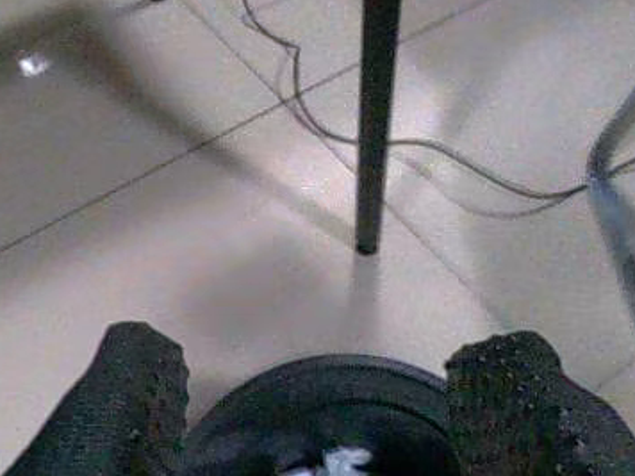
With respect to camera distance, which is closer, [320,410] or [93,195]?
[320,410]

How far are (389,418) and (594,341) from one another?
327 millimetres

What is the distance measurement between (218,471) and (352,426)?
11.8 cm

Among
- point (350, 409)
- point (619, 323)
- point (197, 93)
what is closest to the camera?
point (350, 409)

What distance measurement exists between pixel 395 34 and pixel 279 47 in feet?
1.568

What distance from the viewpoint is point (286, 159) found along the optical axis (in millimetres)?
927

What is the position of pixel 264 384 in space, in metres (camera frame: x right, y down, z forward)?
(-0.037, 0.102, 0.495)

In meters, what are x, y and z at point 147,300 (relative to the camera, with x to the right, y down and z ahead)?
(-0.195, 0.072, 0.812)

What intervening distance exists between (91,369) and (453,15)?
106.9 centimetres

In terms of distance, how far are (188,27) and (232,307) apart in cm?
47.9

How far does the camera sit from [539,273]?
2.706 feet

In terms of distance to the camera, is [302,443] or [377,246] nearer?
[302,443]

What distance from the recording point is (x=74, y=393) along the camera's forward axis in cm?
7.9

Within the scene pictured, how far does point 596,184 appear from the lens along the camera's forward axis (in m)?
0.884

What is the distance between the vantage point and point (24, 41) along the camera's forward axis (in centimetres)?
106.7

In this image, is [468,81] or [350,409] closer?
[350,409]

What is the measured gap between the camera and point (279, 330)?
2.586 ft

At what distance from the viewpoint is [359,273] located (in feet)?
2.717

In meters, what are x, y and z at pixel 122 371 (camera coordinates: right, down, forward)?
(-0.023, 0.015, 0.081)

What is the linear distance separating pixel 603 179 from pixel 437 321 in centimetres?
28.0

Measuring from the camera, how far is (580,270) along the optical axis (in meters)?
0.826

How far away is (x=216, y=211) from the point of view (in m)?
0.883

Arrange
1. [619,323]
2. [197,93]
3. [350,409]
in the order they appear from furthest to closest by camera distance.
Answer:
[197,93], [619,323], [350,409]
